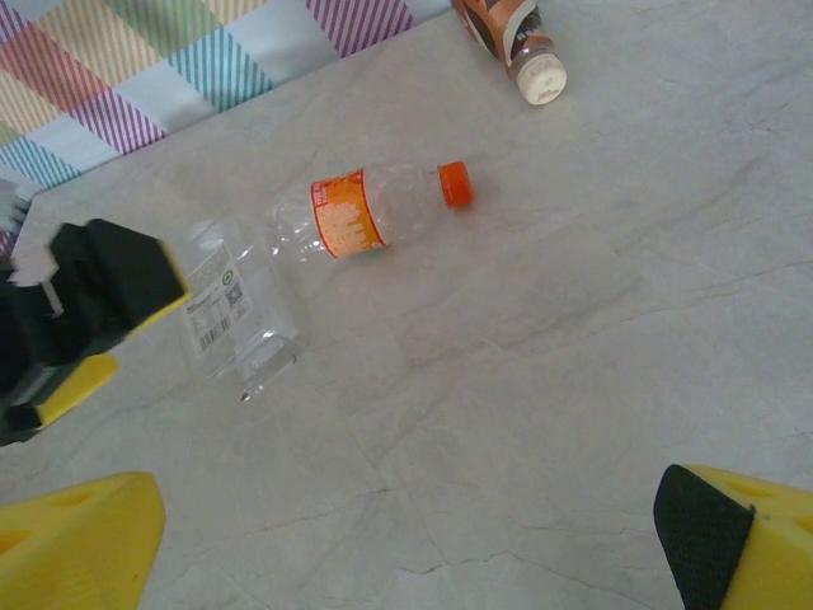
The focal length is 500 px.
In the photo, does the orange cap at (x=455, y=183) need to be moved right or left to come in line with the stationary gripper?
left

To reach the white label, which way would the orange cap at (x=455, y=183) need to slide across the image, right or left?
left

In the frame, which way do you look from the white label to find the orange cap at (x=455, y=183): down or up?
up

